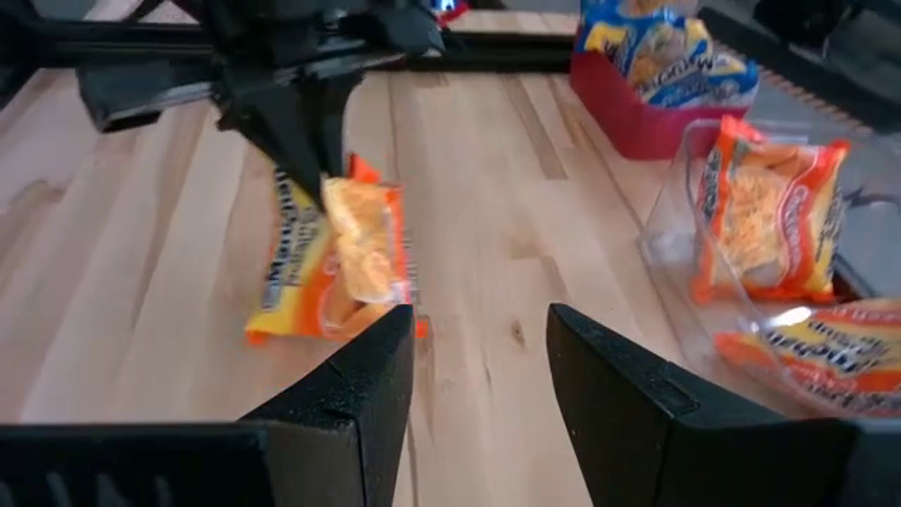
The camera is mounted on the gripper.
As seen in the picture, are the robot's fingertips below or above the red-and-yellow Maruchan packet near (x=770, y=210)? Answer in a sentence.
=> The robot's fingertips appear below the red-and-yellow Maruchan packet near (x=770, y=210) in the picture.
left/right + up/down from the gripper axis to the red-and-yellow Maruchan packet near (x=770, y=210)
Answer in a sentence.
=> The in-plane displacement from the gripper axis to the red-and-yellow Maruchan packet near (x=770, y=210) amounts to 230mm right and 35mm down.
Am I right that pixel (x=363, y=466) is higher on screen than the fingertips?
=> No.
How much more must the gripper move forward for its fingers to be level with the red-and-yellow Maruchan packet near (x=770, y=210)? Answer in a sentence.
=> Ignoring sideways offset, the red-and-yellow Maruchan packet near (x=770, y=210) is ahead of the fingertips along the approach axis by 234mm.
